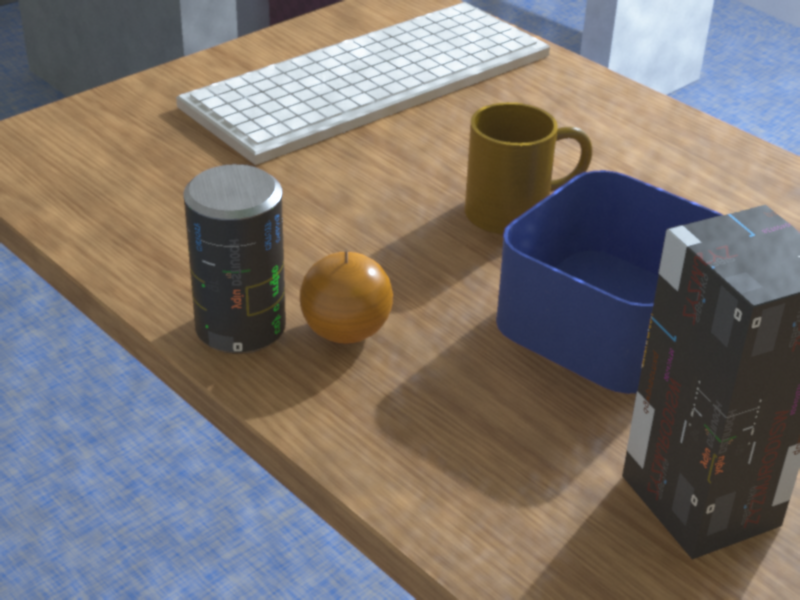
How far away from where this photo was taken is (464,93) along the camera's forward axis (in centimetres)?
124.4

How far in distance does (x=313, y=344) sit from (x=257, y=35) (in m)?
0.511

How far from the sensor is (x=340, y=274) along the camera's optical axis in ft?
2.950

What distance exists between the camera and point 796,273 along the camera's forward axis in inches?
27.00

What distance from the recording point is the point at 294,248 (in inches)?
40.47

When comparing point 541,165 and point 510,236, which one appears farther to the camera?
point 541,165

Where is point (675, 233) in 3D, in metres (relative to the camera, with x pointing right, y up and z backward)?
(0.152, 0.037, -0.713)

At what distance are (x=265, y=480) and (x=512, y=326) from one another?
1202mm

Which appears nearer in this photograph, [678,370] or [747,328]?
[747,328]

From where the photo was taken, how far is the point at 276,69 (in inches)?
48.67

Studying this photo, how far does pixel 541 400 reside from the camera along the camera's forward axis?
2.920ft

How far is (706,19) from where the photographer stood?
3.114 metres

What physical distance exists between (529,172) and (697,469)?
1.127 ft

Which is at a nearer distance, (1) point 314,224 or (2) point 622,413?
(2) point 622,413

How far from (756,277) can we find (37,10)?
8.574 ft

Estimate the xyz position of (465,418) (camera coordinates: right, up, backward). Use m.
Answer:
(0.044, -0.080, -0.873)

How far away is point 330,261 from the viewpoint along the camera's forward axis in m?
0.911
